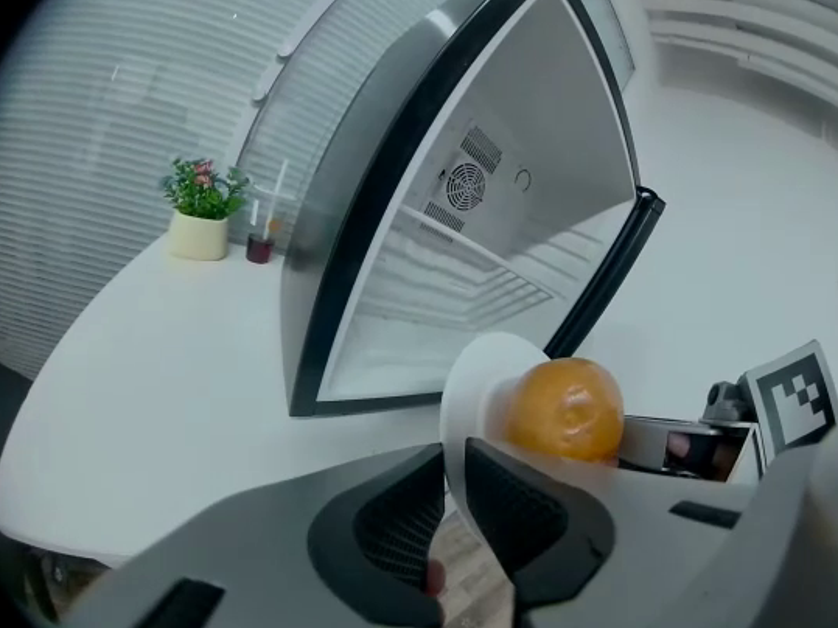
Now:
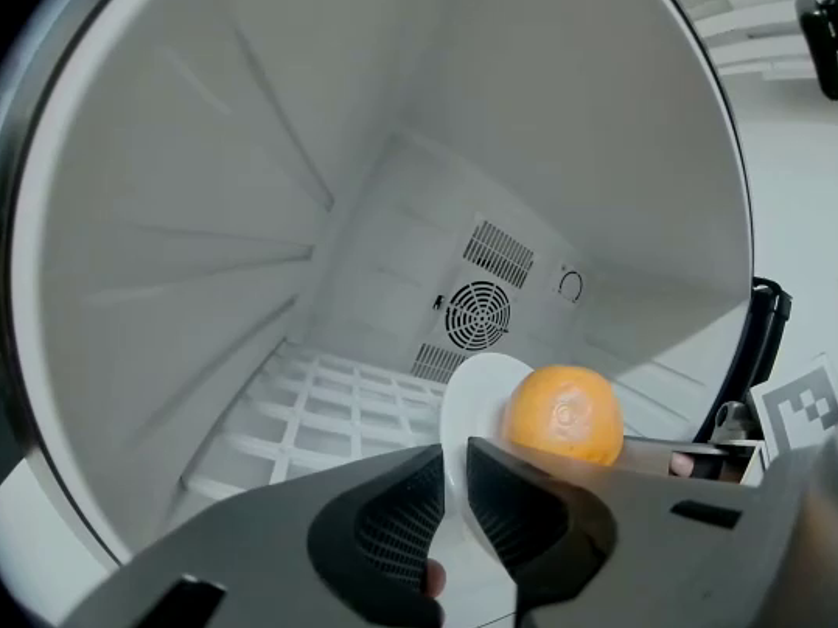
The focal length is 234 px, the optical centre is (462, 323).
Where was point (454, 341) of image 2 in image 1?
[450, 201]
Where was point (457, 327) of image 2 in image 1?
[453, 191]
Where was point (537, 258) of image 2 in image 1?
[503, 156]
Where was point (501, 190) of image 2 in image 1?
[488, 108]
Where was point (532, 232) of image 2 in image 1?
[503, 138]
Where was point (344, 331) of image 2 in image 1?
hidden
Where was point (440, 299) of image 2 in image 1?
[444, 172]
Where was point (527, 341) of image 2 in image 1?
[494, 212]
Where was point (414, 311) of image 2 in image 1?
[427, 178]
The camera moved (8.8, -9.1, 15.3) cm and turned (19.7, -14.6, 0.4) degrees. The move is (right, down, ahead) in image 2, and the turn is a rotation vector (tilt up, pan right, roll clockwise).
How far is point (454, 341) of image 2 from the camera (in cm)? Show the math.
Same point in image 1: (450, 201)
Lens distortion: too large to triangulate
Depth ≈ 26.0 cm
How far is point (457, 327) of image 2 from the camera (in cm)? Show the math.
Same point in image 1: (453, 191)
Lens distortion: too large to triangulate
Depth ≈ 25.3 cm
